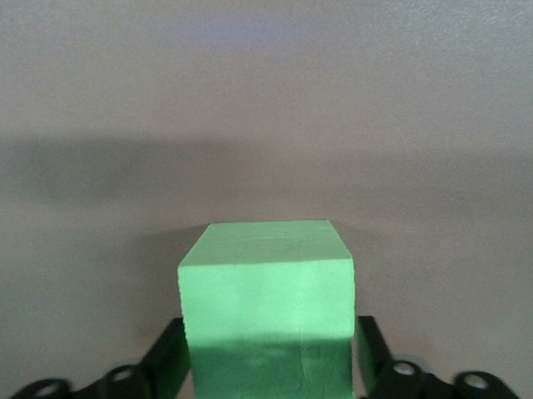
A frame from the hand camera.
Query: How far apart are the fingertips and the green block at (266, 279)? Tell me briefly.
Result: The green block at (266, 279) is located 5.5 cm from the end effector's fingertips.
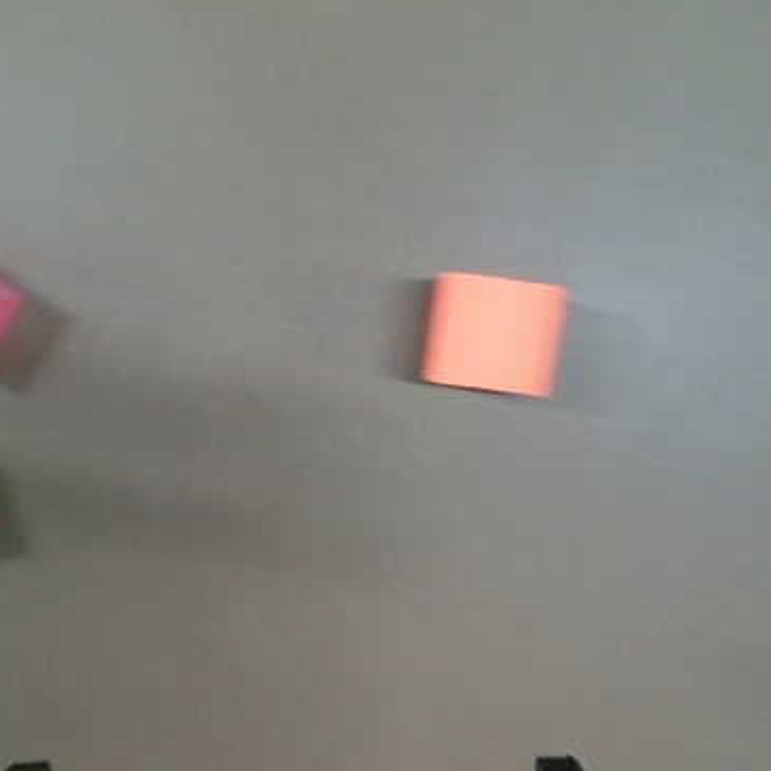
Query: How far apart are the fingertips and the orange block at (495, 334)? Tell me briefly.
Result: The orange block at (495, 334) is located 31.8 cm from the end effector's fingertips.
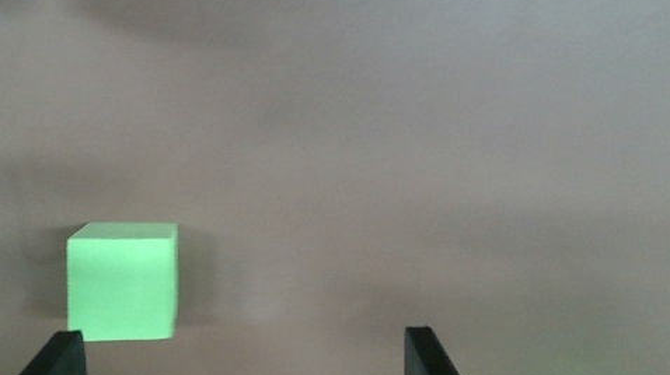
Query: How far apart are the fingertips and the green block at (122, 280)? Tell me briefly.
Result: The green block at (122, 280) is located 16.8 cm from the end effector's fingertips.
